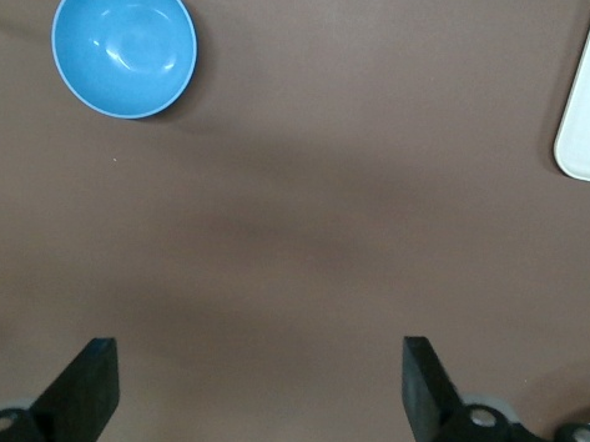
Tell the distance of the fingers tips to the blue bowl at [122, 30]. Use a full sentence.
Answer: From the fingertips, the distance to the blue bowl comes to 39.8 centimeters.
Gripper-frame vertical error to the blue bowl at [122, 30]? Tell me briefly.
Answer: Go 16.6 centimeters up.
